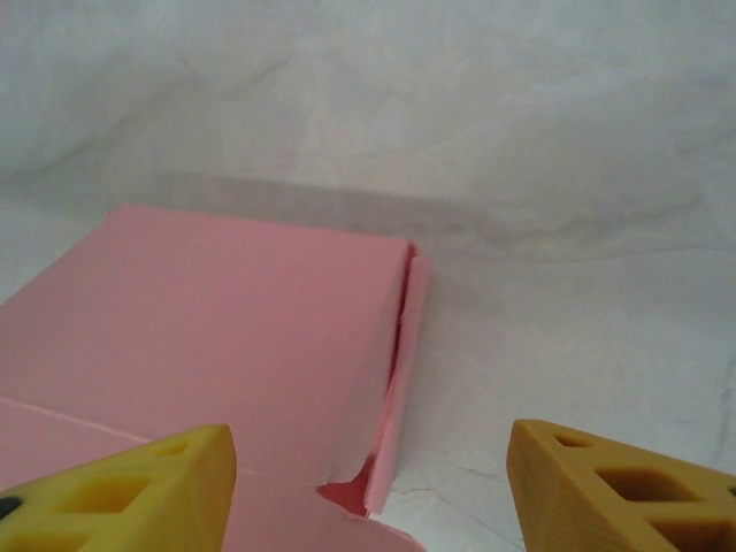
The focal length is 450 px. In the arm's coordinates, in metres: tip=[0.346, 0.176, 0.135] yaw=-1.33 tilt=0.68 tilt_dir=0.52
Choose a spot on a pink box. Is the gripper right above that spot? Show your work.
Pink box: pixel (177, 321)
Where the gripper would land: (426, 401)
Gap right in the image ≈ -0.080 m
Gap up in the image ≈ 0.032 m
Image right, in the arm's axes = (cos(yaw), sin(yaw)) = (cos(-1.33), sin(-1.33)) = (0.238, -0.971)
Image up, in the arm's axes = (-sin(yaw), cos(yaw)) = (0.971, 0.238)
Move = gap right * image right + gap up * image up = -0.080 * (0.238, -0.971) + 0.032 * (0.971, 0.238) = (0.012, 0.085) m
Goal = tip + move = (0.346, 0.176) + (0.012, 0.085) = (0.358, 0.261) m
Distance to move = sqrt(0.012^2 + 0.085^2) = 0.086 m
Lined up (within 0.02 m)? 0.086 >= 0.02, so no
